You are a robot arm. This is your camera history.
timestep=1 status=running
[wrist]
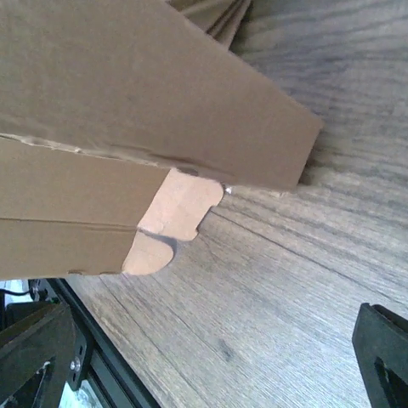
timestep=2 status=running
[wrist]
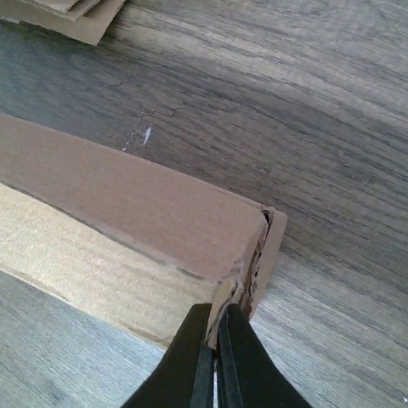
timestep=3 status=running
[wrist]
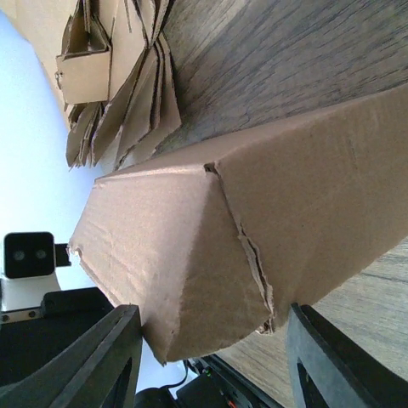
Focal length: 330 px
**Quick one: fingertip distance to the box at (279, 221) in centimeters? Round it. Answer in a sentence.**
I'd put it at 3 cm.

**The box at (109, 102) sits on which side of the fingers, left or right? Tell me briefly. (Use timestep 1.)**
Left, I think.

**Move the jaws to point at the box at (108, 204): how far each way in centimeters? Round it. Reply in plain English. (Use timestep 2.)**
Needs 4 cm left and 2 cm up to point at the box at (108, 204).

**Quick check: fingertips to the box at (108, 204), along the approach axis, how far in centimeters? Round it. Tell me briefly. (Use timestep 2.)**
3 cm forward.

